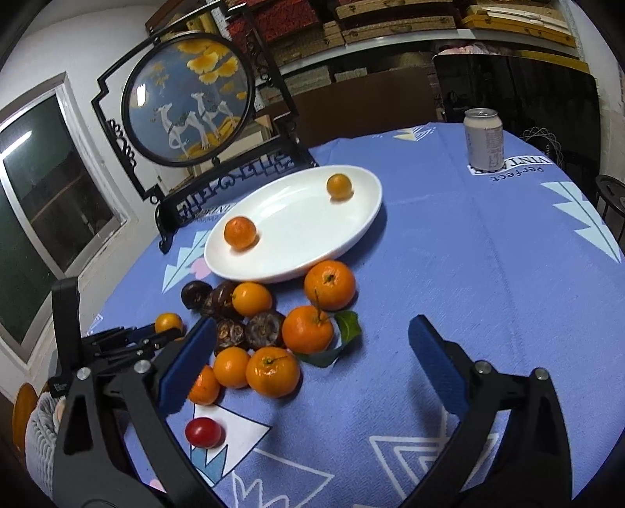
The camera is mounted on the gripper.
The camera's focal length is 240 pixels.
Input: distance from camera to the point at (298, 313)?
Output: roughly 18.0 cm
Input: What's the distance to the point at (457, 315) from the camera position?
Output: roughly 16.2 cm
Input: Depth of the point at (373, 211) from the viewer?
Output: roughly 24.7 cm
